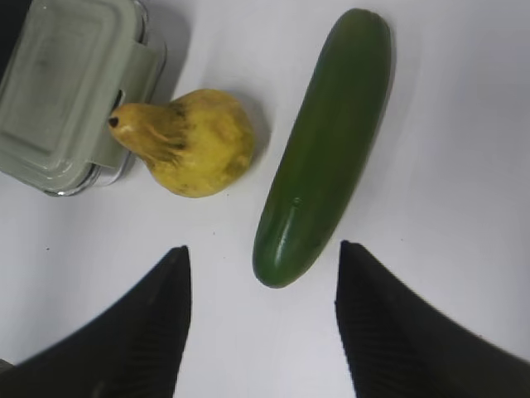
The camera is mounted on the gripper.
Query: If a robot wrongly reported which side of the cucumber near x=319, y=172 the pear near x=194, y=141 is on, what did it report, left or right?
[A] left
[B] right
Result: B
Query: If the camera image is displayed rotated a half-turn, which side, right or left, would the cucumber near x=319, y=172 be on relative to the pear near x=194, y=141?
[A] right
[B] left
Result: B
